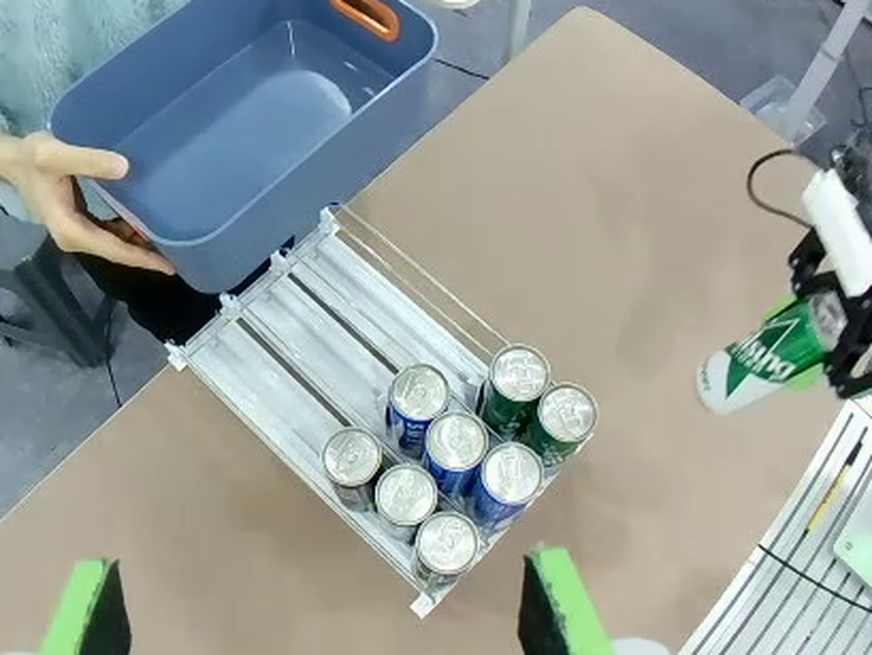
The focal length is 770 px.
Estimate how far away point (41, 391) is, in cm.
178.7
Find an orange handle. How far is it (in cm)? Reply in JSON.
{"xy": [357, 5], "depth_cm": 65.7}
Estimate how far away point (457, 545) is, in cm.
60.4
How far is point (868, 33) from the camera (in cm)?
215.3
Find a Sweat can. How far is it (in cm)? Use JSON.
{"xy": [798, 336], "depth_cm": 49.0}
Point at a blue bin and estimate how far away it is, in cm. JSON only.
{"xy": [267, 101], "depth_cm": 70.0}
